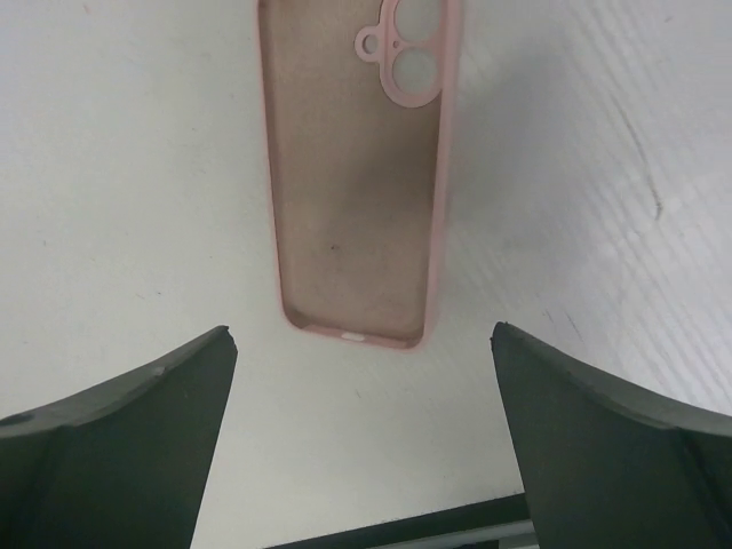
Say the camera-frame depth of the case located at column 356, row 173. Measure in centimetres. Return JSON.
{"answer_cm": 18.5}
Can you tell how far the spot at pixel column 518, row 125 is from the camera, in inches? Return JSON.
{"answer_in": 6.3}
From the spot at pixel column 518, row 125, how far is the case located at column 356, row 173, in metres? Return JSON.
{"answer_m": 0.065}
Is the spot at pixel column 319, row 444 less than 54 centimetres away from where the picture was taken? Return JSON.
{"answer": true}
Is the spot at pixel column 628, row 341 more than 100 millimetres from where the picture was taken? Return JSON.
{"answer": true}
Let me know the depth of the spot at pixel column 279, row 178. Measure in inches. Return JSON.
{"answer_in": 7.8}
